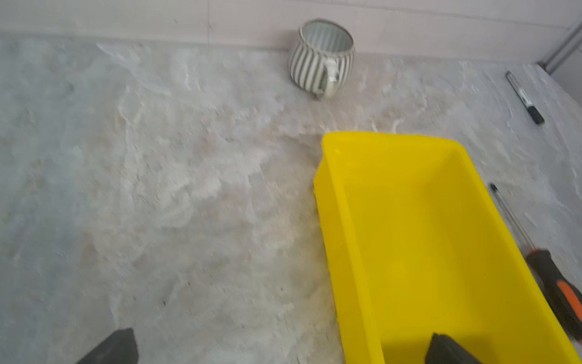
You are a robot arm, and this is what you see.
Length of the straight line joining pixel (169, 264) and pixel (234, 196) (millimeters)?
90 mm
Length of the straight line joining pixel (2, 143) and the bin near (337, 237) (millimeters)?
364 mm
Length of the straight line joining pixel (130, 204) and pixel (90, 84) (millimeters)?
185 mm
